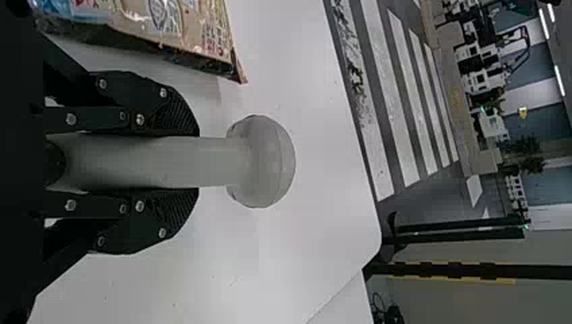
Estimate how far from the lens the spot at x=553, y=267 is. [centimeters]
Maybe 104.2 cm.
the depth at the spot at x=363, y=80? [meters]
Somewhere near 2.687 m.
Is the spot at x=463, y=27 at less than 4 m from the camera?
No
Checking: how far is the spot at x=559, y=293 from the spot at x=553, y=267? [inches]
Roughly 34.3 in.
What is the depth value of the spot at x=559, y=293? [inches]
The depth is 63.8 in.
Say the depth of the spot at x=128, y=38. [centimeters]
The camera is 22.5 cm from the spot at x=128, y=38.
